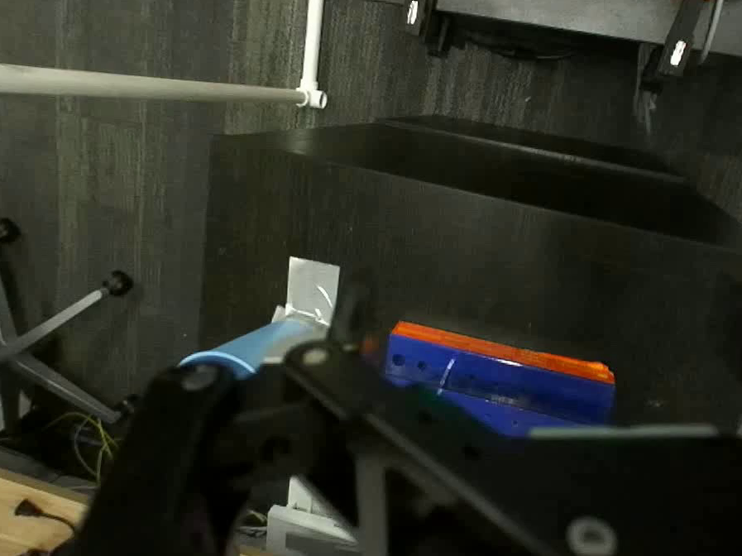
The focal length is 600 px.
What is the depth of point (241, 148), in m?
0.53
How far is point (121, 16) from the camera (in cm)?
152.3
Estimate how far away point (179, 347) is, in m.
1.74
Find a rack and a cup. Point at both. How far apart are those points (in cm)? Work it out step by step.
Rack: at (494, 385), depth ≈ 49.9 cm
Cup: at (251, 344), depth ≈ 46.6 cm
Gap across the image ≈ 19.3 cm
Depth gap = 49.9 - 46.6 = 3.3 cm
Distance = sqrt(gap across the image^2 + depth gap^2) = sqrt(19.3^2 + 3.3^2) = 19.6 cm
